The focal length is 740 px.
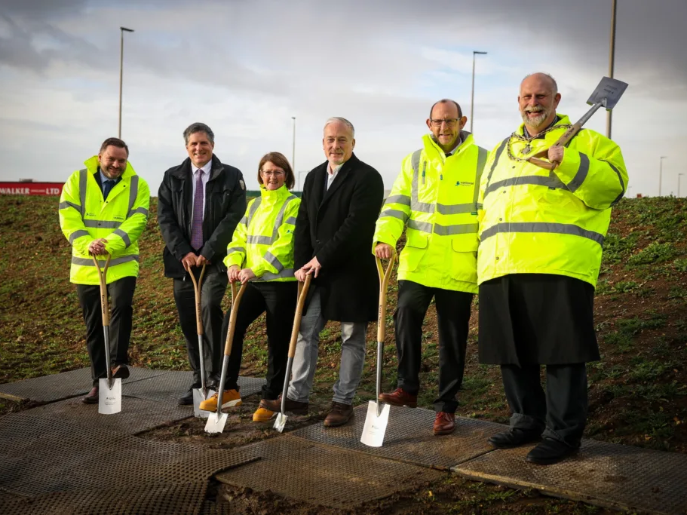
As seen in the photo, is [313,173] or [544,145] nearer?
[544,145]

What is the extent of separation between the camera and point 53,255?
1612cm

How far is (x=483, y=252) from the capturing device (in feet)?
14.2

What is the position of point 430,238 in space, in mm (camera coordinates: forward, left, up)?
(4645, -551, 119)

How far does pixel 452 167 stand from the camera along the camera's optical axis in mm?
4698

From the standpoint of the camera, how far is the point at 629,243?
32.3 ft

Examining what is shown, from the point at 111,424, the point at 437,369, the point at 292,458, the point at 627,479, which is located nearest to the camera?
the point at 627,479

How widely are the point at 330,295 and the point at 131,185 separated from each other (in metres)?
2.20

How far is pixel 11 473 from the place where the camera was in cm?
429

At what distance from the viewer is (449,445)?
4474 millimetres

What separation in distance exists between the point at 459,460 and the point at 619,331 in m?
2.96

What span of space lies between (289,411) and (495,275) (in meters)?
1.99

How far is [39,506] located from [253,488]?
1078 millimetres

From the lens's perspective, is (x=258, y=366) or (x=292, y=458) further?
(x=258, y=366)

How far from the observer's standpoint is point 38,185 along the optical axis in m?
30.7

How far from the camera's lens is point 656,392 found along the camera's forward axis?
5.02 metres

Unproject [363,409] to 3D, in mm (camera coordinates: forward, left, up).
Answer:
(5436, -144, -1124)

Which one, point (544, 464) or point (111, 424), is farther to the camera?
point (111, 424)

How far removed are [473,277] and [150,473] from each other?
2263 mm

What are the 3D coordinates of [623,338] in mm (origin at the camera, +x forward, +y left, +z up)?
(6295, -2378, -686)

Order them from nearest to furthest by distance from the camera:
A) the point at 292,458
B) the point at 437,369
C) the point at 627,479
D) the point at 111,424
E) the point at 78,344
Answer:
the point at 627,479 < the point at 292,458 < the point at 111,424 < the point at 437,369 < the point at 78,344

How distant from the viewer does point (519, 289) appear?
4.17 meters

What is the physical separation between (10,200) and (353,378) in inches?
736
